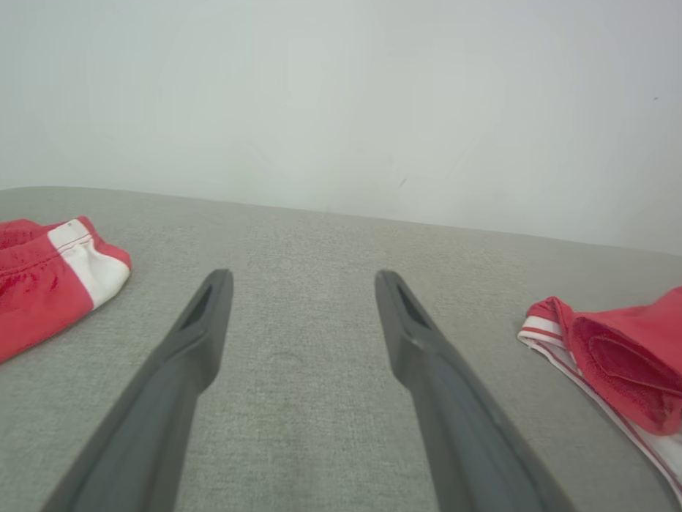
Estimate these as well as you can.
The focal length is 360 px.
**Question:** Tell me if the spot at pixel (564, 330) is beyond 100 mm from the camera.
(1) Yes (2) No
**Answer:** 1

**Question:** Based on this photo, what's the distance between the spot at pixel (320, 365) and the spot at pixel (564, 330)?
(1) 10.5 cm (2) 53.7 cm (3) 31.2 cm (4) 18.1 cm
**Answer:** 4

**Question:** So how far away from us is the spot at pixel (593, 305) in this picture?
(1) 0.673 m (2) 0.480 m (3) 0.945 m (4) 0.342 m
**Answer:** 4

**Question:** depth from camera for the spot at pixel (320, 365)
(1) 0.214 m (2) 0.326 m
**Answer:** 1

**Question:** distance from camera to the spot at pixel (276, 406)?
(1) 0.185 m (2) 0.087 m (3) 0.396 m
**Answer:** 1

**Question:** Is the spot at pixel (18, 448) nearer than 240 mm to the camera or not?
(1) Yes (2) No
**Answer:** 1

